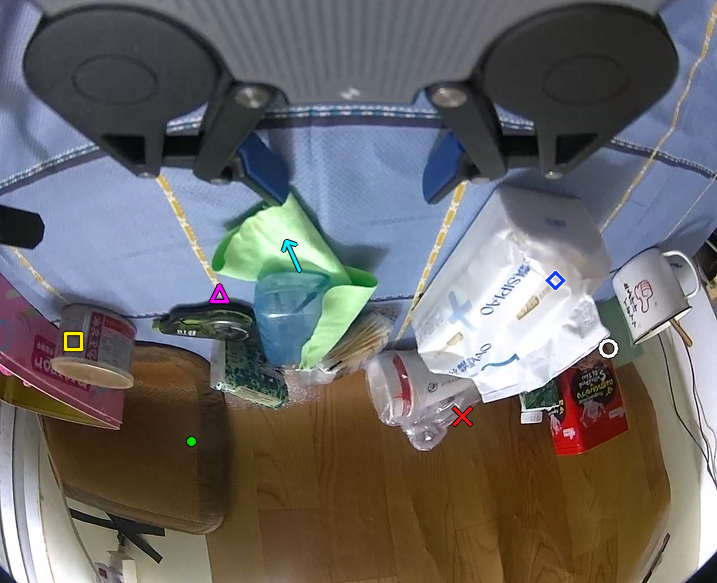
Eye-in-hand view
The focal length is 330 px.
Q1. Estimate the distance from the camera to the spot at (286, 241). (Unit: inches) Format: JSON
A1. {"answer_in": 6.9}

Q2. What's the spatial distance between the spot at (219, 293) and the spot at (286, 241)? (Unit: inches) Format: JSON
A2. {"answer_in": 3.3}

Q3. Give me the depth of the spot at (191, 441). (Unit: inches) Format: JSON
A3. {"answer_in": 14.8}

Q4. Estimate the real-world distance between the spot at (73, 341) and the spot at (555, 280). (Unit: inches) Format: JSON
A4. {"answer_in": 13.3}

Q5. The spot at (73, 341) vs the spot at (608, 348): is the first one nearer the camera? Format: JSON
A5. {"answer": true}

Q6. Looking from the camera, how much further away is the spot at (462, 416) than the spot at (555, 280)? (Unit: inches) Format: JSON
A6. {"answer_in": 10.9}

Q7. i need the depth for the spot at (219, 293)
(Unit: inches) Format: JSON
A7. {"answer_in": 9.0}

